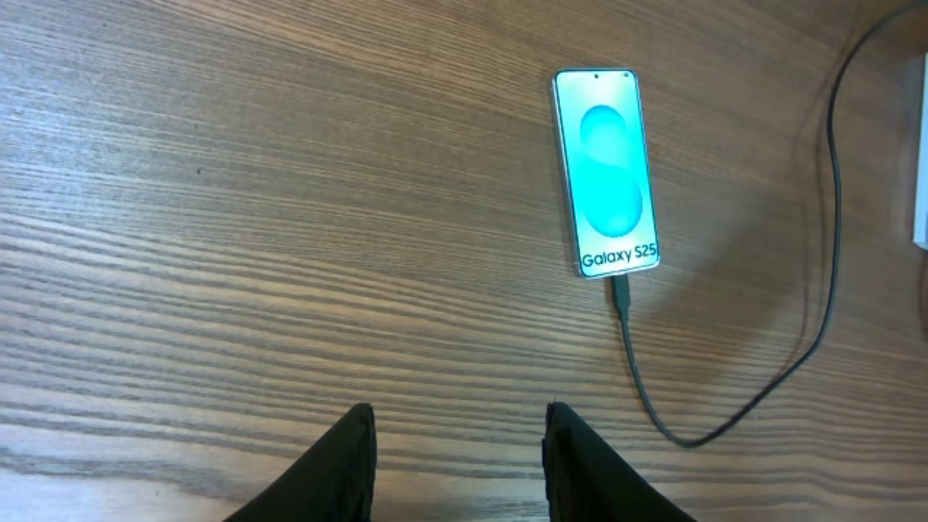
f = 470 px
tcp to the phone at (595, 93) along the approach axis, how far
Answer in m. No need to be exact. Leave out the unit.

0.28

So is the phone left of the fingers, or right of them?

right

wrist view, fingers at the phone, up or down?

up

